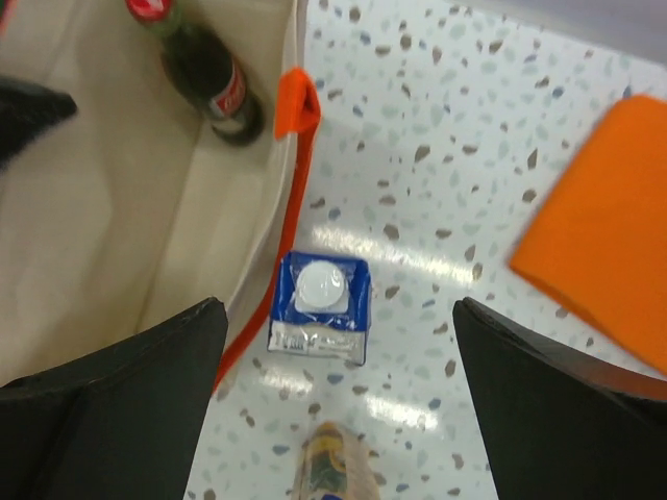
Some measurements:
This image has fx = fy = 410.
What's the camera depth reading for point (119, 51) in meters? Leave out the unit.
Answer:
0.296
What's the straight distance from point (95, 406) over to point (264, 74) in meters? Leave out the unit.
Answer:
0.342
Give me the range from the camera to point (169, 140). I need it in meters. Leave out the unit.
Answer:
0.414
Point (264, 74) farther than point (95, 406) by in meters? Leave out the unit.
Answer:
0.286
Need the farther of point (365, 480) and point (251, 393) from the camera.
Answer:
point (251, 393)
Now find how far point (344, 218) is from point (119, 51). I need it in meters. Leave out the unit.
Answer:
0.275
